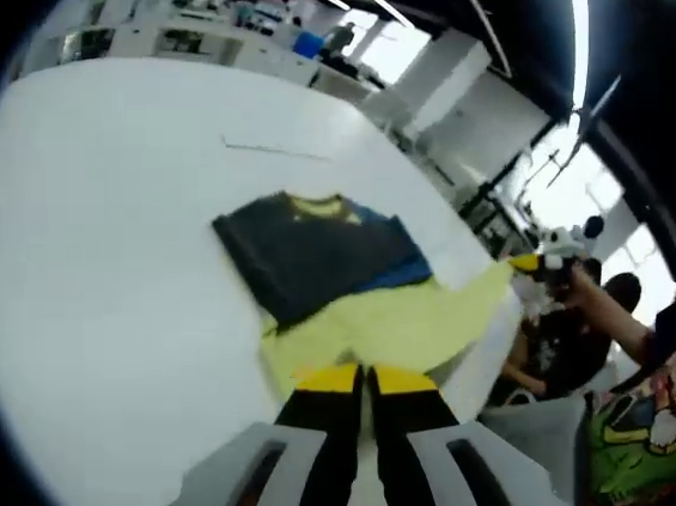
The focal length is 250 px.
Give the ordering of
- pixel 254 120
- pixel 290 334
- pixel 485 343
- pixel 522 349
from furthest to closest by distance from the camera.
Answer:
pixel 522 349
pixel 254 120
pixel 485 343
pixel 290 334

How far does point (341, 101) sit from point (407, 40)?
478.7 cm

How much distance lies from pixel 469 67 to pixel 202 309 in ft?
15.900

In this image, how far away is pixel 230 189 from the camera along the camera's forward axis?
1.101 ft

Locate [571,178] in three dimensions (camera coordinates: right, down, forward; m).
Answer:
(3.669, -1.231, 2.630)

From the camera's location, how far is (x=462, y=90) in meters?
3.439

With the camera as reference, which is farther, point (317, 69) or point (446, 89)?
point (446, 89)

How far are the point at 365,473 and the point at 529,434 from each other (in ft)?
0.774

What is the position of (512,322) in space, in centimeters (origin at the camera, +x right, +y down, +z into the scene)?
(45.2, 18.2, 53.2)

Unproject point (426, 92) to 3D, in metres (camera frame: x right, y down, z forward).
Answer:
(1.407, -2.701, 3.451)

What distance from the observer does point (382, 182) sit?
0.635 m

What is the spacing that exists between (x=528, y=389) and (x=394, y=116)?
269.0 cm

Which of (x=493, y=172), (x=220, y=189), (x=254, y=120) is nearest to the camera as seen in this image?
(x=220, y=189)

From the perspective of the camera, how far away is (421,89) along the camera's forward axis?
3505 millimetres

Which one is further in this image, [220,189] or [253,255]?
[220,189]

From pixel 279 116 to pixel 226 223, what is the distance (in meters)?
0.440

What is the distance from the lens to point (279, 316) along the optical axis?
245 mm

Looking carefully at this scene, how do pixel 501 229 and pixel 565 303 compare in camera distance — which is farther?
pixel 501 229

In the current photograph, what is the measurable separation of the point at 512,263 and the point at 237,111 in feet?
2.112

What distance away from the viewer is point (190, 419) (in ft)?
0.480

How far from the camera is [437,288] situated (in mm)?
432

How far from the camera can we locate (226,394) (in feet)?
0.583

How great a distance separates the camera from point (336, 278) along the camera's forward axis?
0.315 meters
